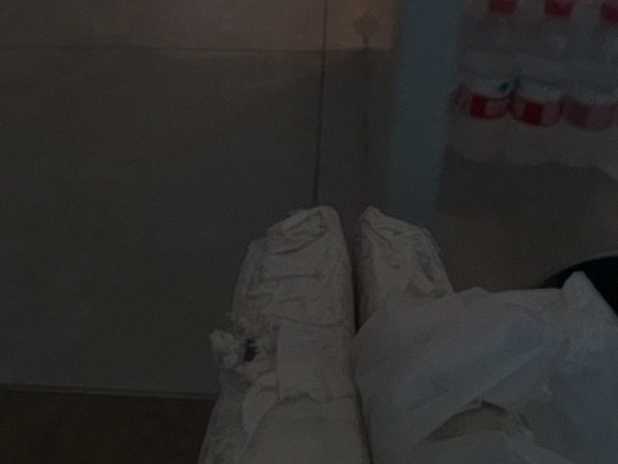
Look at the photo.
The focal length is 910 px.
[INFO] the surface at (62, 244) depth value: 3 feet
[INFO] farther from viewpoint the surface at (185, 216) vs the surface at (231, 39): the surface at (231, 39)
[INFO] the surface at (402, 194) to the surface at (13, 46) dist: 3 feet
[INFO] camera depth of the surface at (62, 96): 4 feet
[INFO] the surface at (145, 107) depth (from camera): 4 feet
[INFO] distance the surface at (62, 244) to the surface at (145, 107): 1 foot
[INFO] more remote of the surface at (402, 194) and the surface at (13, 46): the surface at (13, 46)
